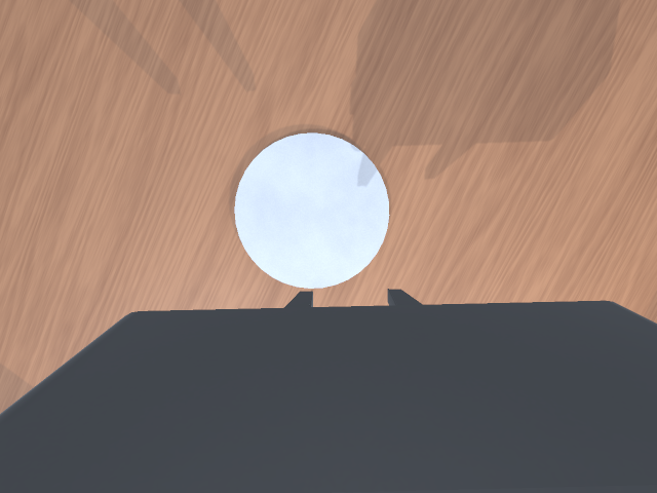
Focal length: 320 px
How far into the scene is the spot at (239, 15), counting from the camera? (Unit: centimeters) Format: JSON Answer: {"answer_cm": 20.1}
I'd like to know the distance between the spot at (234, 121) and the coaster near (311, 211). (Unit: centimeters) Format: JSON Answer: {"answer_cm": 7.6}
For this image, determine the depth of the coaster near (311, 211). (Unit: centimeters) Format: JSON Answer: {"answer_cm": 21.0}
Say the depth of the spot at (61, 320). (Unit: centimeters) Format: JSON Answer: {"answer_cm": 21.8}
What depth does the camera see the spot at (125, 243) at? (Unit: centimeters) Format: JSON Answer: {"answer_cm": 21.4}
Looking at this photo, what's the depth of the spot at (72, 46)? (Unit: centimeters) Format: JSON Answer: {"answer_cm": 20.1}
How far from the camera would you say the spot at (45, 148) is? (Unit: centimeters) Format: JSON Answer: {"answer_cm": 20.7}
